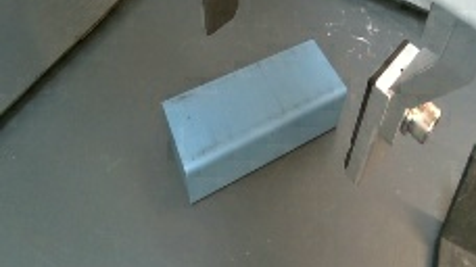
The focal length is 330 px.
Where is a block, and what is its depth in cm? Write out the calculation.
Location: (230, 126)
Endpoints: (176, 153), (335, 74)
Span in pixels = sqrt((335 - 176)**2 + (153 - 74)**2) = 178 px
True span ~ 9.9 cm
Depth = focal length * true span / span in pixels = 330 * 9.9 / 178 = 18.4 cm
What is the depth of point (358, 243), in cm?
17.5
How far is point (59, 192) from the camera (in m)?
0.179
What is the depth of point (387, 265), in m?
0.170
